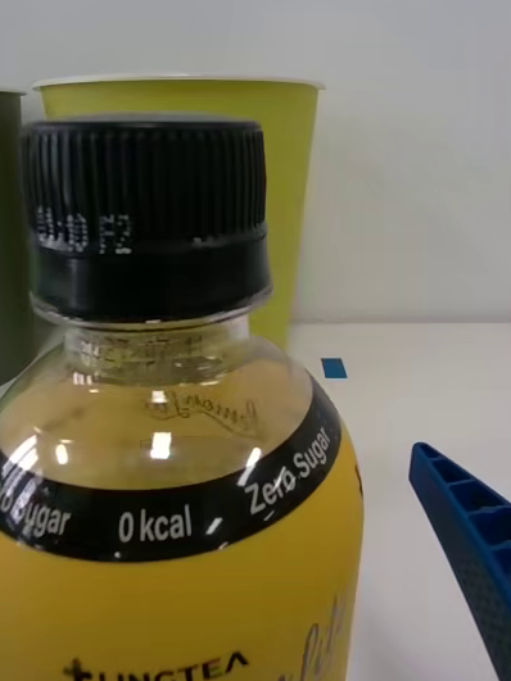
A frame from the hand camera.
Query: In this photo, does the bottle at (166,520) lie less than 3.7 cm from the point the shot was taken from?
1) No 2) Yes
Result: 1
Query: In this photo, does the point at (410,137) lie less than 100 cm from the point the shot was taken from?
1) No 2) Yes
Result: 2
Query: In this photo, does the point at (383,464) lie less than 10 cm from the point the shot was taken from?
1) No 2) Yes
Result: 1
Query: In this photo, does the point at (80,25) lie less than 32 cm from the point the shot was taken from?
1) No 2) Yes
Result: 1
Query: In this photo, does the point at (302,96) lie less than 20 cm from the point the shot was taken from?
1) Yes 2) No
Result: 2
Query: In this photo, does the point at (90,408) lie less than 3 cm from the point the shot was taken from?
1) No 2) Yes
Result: 1
